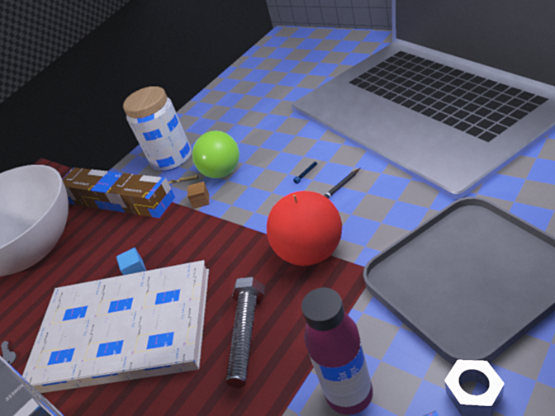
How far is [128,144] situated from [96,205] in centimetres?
189.9

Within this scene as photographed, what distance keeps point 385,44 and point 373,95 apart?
0.179m

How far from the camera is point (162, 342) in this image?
21.45 inches

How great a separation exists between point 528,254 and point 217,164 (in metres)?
0.393

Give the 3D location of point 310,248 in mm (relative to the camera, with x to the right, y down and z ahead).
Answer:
(34, 41, 551)

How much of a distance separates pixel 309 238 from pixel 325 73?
1.465 feet

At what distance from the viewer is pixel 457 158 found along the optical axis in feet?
2.133

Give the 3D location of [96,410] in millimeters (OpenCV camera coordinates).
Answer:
(-181, 203, 524)

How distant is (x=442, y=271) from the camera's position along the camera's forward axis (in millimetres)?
543

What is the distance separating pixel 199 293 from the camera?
58.3cm

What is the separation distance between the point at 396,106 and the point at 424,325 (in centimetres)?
36.4

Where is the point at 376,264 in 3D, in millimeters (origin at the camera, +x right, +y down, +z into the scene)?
(105, 60, 569)

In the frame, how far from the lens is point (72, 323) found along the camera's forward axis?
0.597 metres

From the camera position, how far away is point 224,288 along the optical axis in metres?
0.602

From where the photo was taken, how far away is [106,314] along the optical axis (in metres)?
0.594

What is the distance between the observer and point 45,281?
68.8cm

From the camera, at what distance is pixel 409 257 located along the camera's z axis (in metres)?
0.567

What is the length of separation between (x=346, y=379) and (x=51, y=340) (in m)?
0.348
